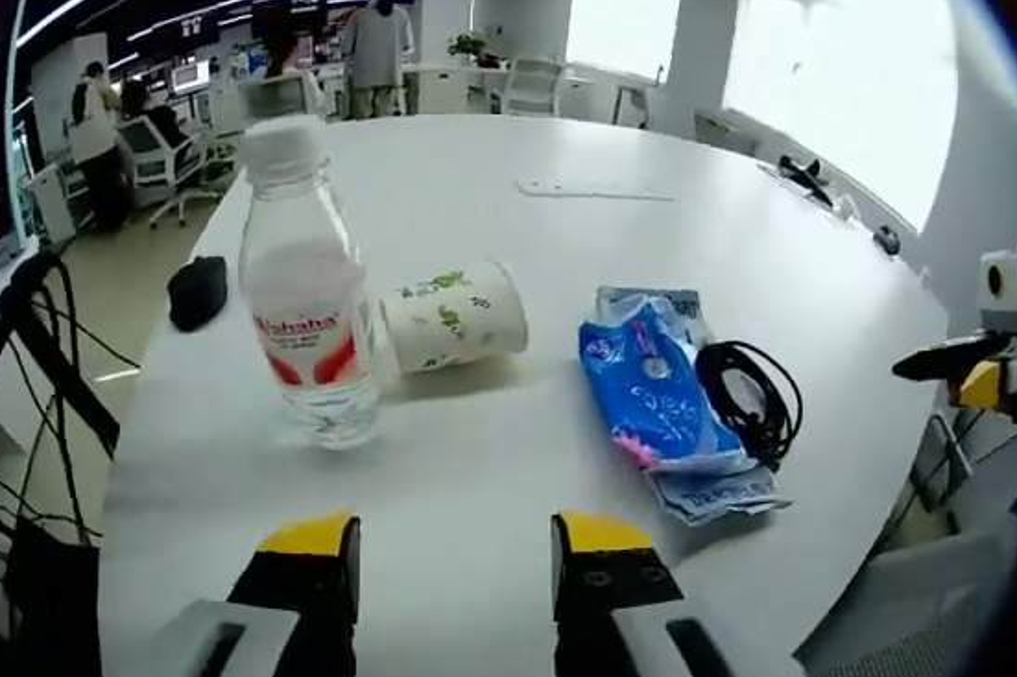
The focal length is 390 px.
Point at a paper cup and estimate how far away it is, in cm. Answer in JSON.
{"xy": [449, 314], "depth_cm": 23.1}
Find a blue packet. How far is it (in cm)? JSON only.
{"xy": [652, 397], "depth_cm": 22.6}
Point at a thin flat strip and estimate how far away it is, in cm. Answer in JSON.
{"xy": [593, 190], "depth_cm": 53.9}
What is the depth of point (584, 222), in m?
0.455
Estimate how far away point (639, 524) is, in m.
0.189
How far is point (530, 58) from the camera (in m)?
2.465
